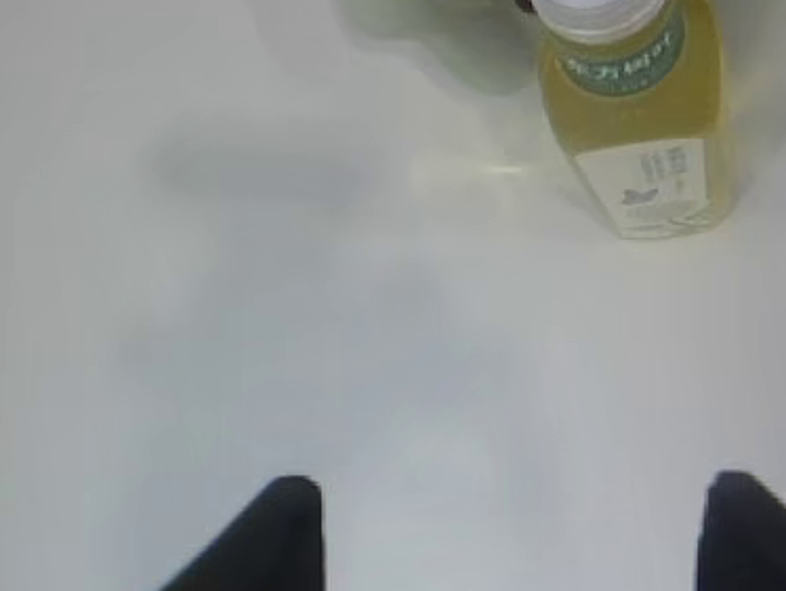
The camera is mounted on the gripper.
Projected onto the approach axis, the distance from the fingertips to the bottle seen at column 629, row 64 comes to 20.8 cm.
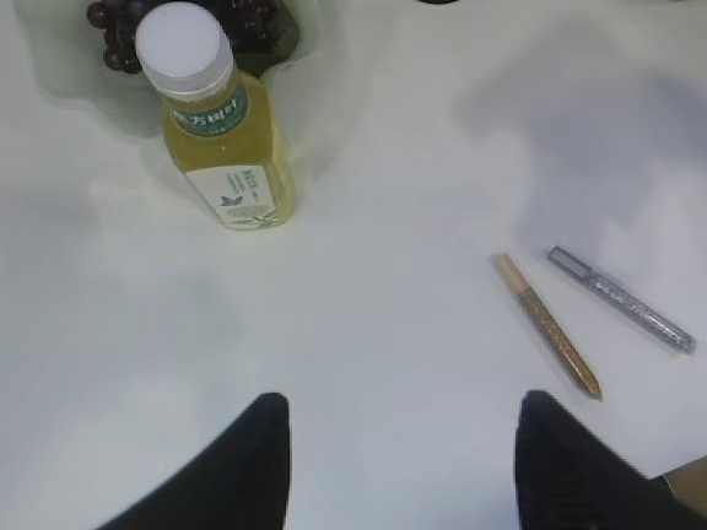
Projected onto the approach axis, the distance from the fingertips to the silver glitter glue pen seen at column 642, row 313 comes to 31.8 cm.
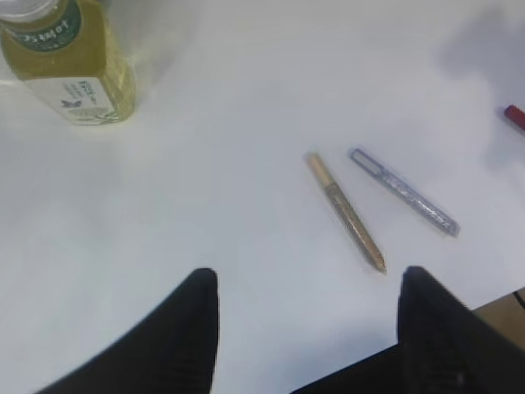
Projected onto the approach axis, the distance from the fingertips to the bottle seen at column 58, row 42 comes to 17.9 cm.
